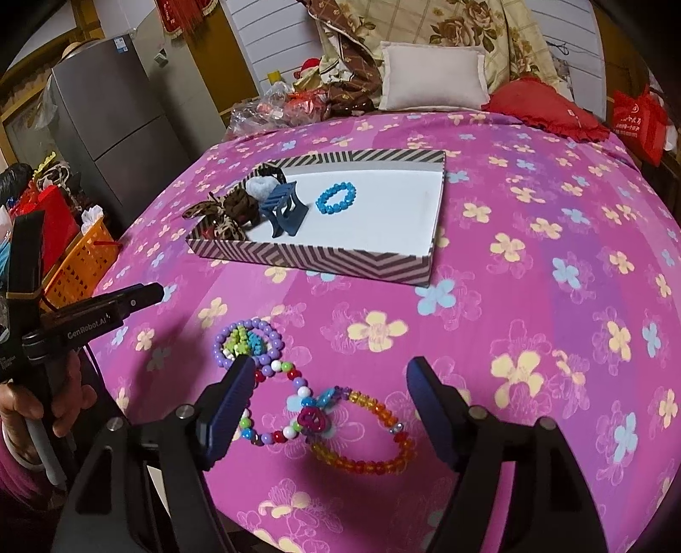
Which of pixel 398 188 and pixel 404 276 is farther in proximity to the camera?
pixel 398 188

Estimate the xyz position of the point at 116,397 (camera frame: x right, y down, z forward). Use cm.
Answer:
(-27.3, 13.7, 23.2)

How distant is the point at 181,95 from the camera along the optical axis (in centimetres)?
117.3

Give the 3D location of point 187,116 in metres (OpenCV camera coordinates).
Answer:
(-0.974, -1.207, 1.308)

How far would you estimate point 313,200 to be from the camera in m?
0.364

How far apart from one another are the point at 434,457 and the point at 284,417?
0.111m

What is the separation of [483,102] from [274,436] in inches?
40.02

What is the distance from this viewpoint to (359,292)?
9.29 inches

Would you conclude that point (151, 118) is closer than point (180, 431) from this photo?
No

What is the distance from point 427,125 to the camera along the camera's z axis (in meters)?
0.439

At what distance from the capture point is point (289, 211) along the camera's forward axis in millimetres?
326

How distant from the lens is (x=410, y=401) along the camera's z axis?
6.34 inches

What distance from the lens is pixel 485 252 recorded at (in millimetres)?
221

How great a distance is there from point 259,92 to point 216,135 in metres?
0.514

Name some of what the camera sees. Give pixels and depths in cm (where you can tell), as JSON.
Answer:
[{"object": "grey fridge", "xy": [106, 115]}, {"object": "zigzag-striped tray", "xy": [323, 259], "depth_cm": 24.2}, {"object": "orange basket", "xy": [81, 259]}, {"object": "orange bead bracelet", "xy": [366, 443]}, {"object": "purple bead bracelet", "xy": [247, 342]}, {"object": "multicolour bead strand", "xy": [276, 409]}]

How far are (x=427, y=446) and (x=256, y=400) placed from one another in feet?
0.441

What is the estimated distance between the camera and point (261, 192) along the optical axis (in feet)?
1.119

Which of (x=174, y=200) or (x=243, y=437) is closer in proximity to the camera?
(x=243, y=437)
